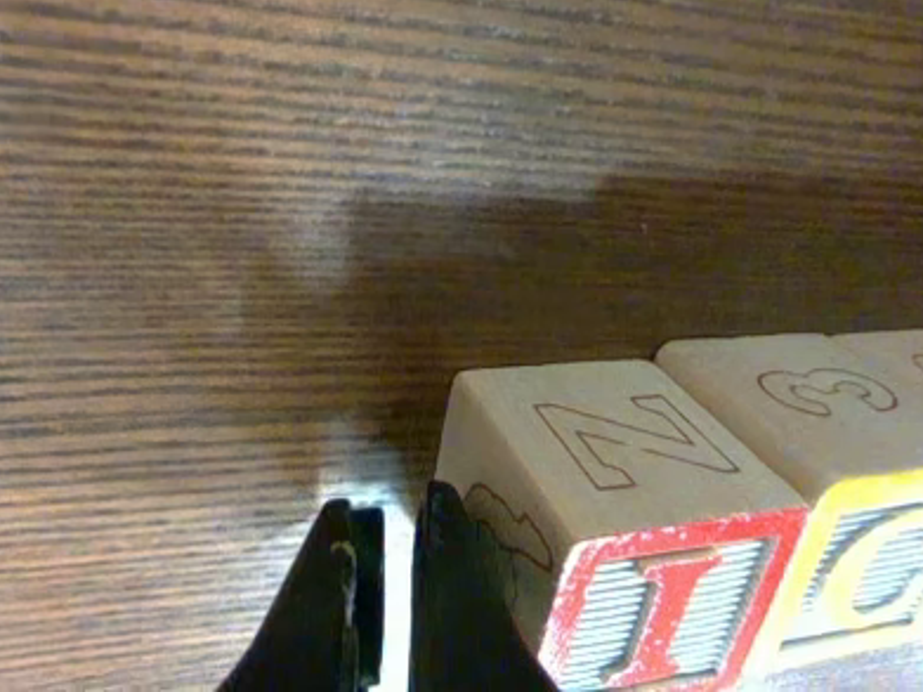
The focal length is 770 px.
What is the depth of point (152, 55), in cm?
7.3
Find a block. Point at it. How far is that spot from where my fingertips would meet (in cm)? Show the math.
Where the fingertips would meet: at (361, 539), depth ≈ 9.5 cm
Block: at (638, 516), depth ≈ 7.6 cm
Forward = object depth − fingertip depth = 7.6 − 9.5 = -1.9 cm
Right of the fingertips ≈ 2.8 cm
Down from the fingertips ≈ -0.9 cm
Distance = √(forward² + right² + down²) = √((-1.9)² + 2.8² + (-0.9)²) = 3.5 cm
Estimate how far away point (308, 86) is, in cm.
7.8
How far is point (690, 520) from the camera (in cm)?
7.6
